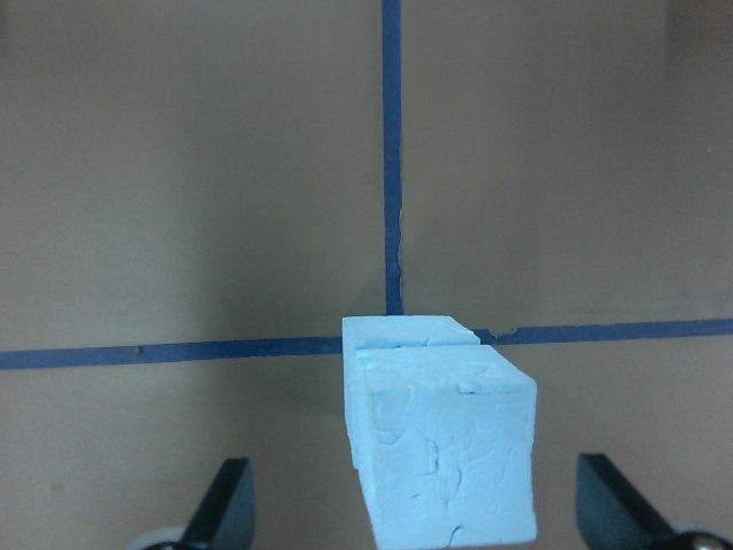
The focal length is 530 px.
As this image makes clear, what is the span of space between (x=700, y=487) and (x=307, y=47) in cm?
35.1

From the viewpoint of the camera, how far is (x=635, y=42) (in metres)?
0.290

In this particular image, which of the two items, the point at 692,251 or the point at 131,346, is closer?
the point at 131,346

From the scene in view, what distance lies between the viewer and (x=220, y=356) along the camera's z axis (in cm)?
29.2

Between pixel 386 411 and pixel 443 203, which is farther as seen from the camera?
pixel 443 203

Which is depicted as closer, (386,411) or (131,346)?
(386,411)

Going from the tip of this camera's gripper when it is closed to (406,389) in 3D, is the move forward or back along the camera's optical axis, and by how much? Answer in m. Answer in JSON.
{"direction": "forward", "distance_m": 0.024}

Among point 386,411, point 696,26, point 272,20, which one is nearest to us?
point 386,411

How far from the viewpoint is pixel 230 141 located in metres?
0.277

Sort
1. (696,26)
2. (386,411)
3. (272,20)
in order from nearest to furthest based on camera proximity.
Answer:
(386,411) < (272,20) < (696,26)

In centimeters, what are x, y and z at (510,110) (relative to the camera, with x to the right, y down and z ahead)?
(7.6, -9.0, 28.9)

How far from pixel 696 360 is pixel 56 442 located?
1.218ft

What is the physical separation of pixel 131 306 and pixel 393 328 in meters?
0.141

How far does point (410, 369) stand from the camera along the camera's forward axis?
207mm

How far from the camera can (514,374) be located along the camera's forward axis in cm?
19.6

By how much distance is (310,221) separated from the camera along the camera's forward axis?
0.941ft

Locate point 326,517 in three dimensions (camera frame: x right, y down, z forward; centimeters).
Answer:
(-2.5, 14.0, 31.0)

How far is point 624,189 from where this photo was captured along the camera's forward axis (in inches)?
11.83

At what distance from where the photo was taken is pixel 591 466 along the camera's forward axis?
13.5 centimetres

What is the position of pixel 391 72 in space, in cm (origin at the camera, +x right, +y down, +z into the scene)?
(1.1, -10.8, 28.0)

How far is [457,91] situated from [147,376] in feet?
0.748

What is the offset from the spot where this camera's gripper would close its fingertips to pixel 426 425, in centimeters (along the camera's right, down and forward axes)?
(0.7, -0.6, 2.5)

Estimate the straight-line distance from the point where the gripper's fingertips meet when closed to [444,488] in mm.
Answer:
36

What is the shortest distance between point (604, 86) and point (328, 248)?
0.176m

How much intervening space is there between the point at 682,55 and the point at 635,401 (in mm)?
200

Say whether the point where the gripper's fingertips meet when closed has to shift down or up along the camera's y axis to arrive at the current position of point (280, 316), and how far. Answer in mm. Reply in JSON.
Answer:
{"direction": "up", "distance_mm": 36}

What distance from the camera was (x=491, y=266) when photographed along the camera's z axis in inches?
11.78
